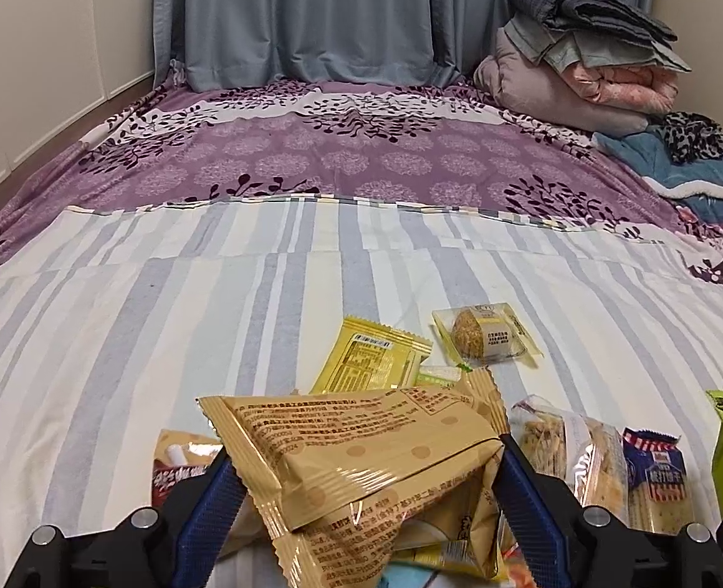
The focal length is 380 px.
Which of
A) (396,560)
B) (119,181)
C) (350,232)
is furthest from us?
(119,181)

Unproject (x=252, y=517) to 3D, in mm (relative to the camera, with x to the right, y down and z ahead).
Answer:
(-47, 93, 137)

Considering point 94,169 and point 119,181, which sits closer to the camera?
point 119,181

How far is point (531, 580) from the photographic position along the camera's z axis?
4.72 inches

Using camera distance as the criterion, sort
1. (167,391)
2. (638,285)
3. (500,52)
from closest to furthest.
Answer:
(167,391), (638,285), (500,52)

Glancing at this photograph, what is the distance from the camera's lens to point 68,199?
0.562 meters

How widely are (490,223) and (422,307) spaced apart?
0.990ft

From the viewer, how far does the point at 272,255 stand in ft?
1.151

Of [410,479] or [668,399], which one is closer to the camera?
[410,479]

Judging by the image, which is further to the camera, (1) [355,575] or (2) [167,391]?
(2) [167,391]

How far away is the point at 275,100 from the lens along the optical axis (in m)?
0.975

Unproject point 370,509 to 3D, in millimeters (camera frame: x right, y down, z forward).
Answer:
(2, 52, 83)

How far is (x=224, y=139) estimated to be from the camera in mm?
740

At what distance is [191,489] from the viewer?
0.250 ft

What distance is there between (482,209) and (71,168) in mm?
867

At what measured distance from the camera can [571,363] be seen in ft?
0.826

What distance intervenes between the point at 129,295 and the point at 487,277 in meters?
0.322

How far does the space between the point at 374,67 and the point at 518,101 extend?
1.598 feet

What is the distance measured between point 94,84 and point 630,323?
123.0cm

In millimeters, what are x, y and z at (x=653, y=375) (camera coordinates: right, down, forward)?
(241, 59, 244)

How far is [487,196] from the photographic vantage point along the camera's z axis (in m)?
0.615

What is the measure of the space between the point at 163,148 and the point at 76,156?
0.799ft

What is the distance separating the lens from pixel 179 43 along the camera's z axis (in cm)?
100.0
